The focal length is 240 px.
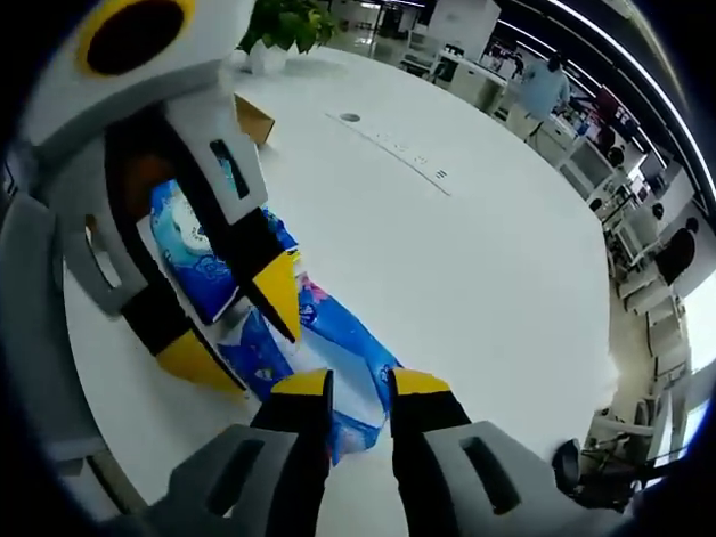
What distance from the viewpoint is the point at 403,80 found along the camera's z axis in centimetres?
63.9

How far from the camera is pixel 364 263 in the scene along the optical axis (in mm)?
251

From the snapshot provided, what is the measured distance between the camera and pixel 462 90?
2.085 m

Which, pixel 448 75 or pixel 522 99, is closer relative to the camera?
pixel 522 99

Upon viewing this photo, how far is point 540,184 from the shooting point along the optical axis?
0.460 metres

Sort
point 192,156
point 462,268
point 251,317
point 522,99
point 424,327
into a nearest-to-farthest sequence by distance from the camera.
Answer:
point 192,156, point 251,317, point 424,327, point 462,268, point 522,99

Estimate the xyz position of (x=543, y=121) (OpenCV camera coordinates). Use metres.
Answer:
(1.831, -1.449, 1.499)

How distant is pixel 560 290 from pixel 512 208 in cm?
17.1

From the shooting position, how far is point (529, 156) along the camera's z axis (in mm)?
539

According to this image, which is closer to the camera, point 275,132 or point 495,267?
point 495,267

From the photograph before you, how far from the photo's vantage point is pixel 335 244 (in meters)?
0.256

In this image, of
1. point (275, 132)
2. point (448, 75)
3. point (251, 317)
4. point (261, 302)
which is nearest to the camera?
point (261, 302)

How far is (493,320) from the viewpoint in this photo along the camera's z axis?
0.245 meters

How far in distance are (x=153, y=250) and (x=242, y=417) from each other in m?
0.212

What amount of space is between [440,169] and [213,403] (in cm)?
44.3

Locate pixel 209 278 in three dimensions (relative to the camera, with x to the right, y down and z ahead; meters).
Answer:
(-0.119, 0.009, 0.166)

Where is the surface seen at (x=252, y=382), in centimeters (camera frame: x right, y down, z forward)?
(-7.4, 8.0, 14.3)

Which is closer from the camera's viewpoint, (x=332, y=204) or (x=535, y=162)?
(x=332, y=204)

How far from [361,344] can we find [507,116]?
109.94 inches

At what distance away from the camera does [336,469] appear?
0.493ft

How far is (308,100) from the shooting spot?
16.82 inches

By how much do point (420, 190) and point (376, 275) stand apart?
159 millimetres

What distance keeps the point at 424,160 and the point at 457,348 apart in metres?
0.306
